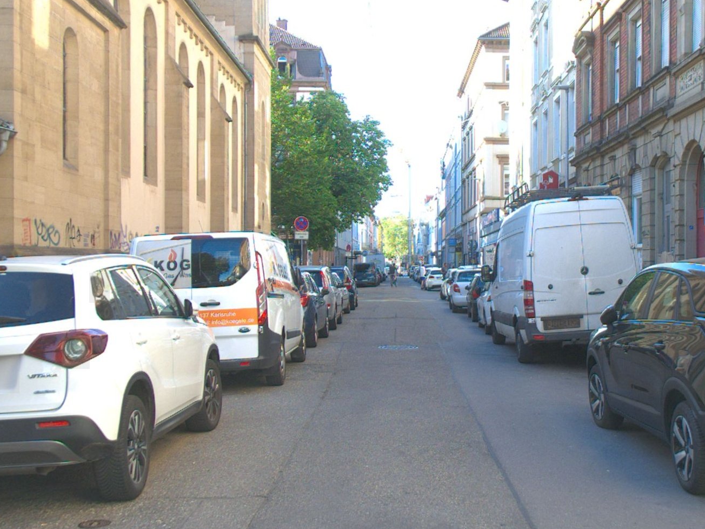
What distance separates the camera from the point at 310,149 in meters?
42.8

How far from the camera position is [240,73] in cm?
3500

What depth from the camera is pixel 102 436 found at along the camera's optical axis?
542 centimetres

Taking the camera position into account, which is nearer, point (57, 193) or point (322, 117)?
point (57, 193)

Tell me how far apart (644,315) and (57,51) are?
1230cm

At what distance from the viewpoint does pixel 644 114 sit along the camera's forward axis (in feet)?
68.0

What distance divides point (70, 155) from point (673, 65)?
12.5 m

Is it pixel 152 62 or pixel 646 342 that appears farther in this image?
pixel 152 62

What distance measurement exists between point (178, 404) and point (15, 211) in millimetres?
8324

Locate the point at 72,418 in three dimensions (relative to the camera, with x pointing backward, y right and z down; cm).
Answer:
(-529, -164, 87)

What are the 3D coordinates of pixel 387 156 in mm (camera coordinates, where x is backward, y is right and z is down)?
(-55251, 2221, -6537)

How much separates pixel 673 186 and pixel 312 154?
2625cm

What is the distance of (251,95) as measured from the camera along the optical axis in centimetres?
3711

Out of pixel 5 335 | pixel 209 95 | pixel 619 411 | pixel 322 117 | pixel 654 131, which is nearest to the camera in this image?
pixel 5 335

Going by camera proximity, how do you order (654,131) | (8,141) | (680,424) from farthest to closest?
(654,131) > (8,141) > (680,424)

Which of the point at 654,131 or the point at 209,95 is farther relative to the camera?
the point at 209,95

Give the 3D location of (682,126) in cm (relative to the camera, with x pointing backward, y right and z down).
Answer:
(-1802, 697, -279)

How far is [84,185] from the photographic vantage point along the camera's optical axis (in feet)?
56.8

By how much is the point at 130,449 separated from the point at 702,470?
3843 millimetres

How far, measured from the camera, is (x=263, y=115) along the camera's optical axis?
132 feet

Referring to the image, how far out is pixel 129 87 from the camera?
21672 mm

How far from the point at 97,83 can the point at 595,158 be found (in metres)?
14.5

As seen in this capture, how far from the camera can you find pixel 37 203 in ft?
49.3
